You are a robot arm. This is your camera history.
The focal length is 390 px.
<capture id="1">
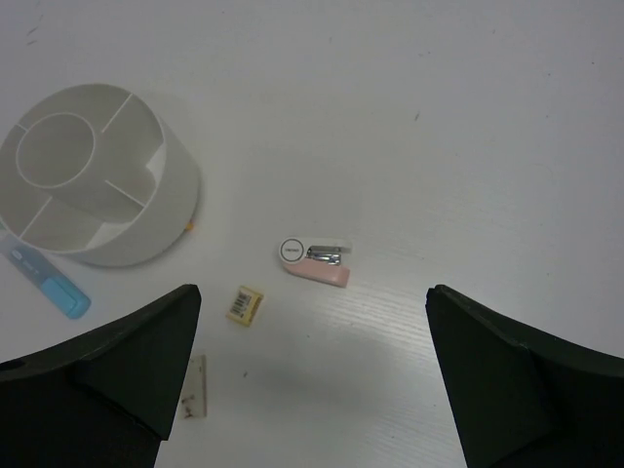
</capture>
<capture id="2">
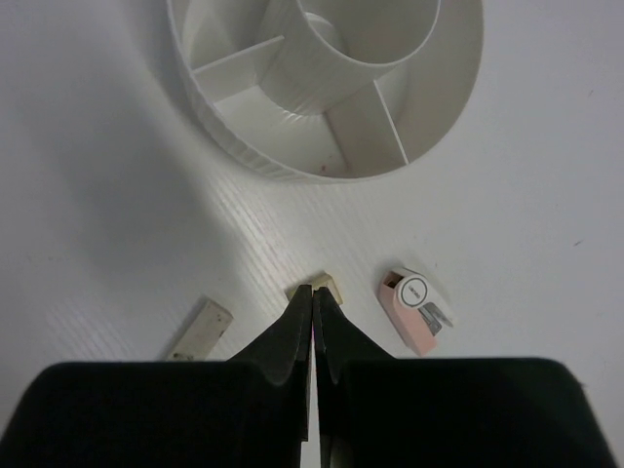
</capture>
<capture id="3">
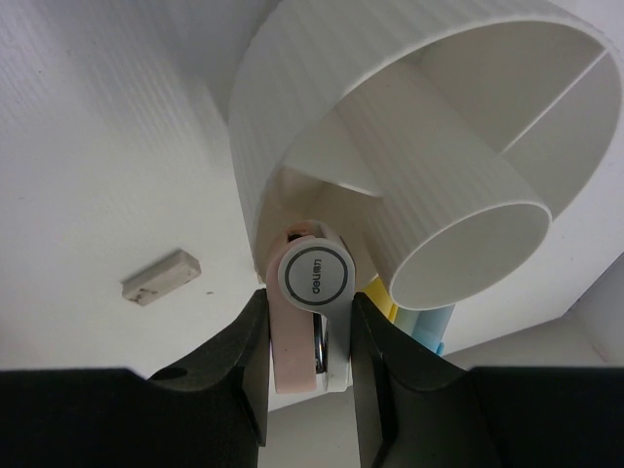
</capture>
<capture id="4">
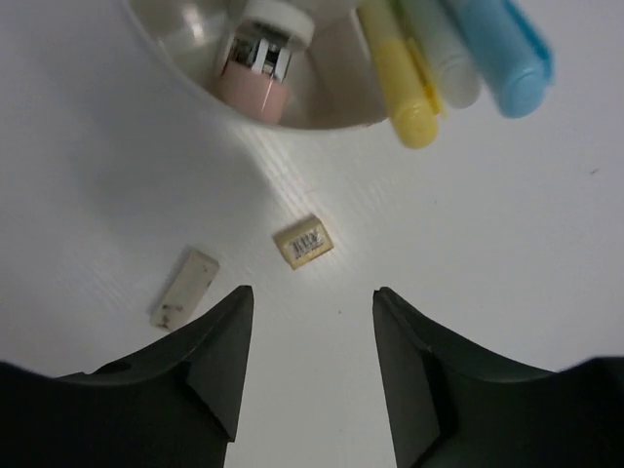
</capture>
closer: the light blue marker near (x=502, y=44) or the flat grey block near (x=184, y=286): the light blue marker
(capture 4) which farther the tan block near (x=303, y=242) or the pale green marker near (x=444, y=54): the tan block
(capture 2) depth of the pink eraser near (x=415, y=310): 11in
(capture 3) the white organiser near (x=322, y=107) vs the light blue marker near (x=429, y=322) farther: the light blue marker
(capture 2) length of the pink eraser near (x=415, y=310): 2in
